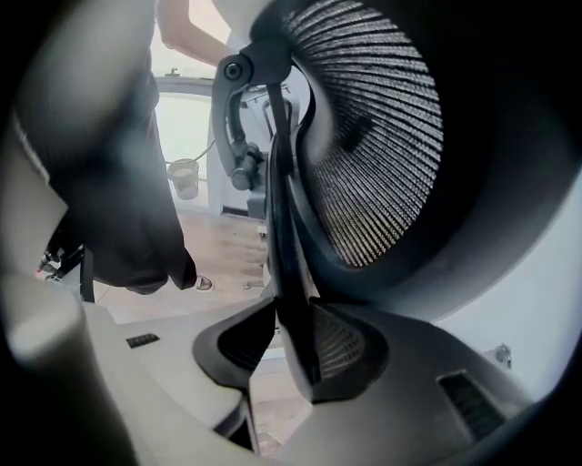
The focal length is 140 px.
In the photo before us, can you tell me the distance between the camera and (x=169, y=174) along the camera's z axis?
32.67 inches

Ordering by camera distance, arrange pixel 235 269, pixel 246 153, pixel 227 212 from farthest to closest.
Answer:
1. pixel 227 212
2. pixel 235 269
3. pixel 246 153

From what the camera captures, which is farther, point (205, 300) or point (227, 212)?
point (227, 212)

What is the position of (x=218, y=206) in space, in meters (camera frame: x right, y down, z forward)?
(-0.642, -0.218, 1.107)

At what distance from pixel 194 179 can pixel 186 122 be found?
0.468m

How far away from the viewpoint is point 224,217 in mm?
1200

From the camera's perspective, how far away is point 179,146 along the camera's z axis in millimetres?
844

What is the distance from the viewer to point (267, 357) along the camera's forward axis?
2.240 ft

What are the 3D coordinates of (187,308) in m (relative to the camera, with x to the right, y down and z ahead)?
(-0.704, 0.521, 0.721)

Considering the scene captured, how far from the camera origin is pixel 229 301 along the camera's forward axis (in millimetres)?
860

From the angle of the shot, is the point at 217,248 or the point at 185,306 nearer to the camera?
the point at 185,306

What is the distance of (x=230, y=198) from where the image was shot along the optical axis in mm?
1103

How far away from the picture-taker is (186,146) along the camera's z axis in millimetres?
865

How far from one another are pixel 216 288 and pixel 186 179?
2.875ft

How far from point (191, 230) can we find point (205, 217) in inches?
6.74

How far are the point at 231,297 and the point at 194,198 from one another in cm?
89.7

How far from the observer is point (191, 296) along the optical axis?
767mm
